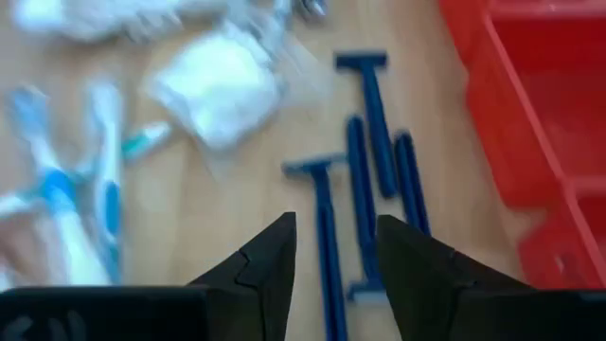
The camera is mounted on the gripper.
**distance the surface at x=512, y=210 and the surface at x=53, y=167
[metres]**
approximately 0.270m

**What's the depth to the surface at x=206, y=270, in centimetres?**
approximately 16.4cm

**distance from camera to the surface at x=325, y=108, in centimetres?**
approximately 21.5cm

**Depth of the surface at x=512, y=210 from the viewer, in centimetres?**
approximately 18.5cm

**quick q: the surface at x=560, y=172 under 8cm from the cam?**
no

